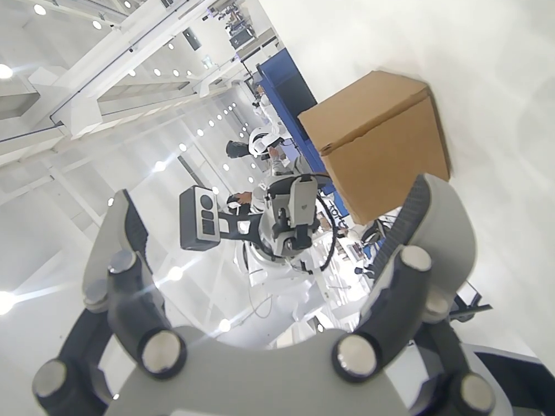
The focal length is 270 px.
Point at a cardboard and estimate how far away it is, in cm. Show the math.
Location: (375, 135)
Edge pixels: (327, 169), (436, 112)
Size in pixels = √((436 − 327)² + (169 − 112)²) = 123 px
Real size ≈ 8.1 cm
Depth = focal length × real size / size in pixels = 270 × 8.1 / 123 = 17.8 cm
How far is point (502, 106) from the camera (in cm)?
12.1
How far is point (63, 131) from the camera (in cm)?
447.5
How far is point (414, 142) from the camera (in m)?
0.182
